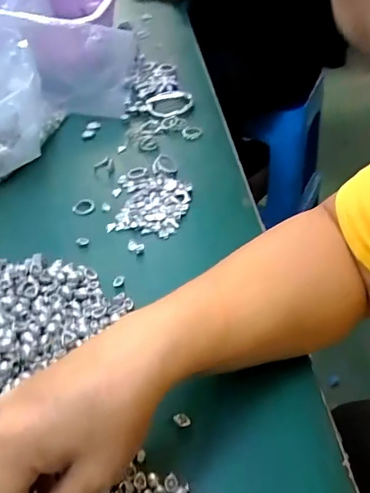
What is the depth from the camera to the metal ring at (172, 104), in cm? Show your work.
Edges: (145, 107), (193, 102)
True span across the line of sight ≈ 6.1 cm
Span in the image = √((193 - 145)² + (107 - 102)²) = 48 px
Focal length ≈ 440 px
Depth = focal length × true span / span in the image = 440 × 6.1 / 48 = 55.9 cm
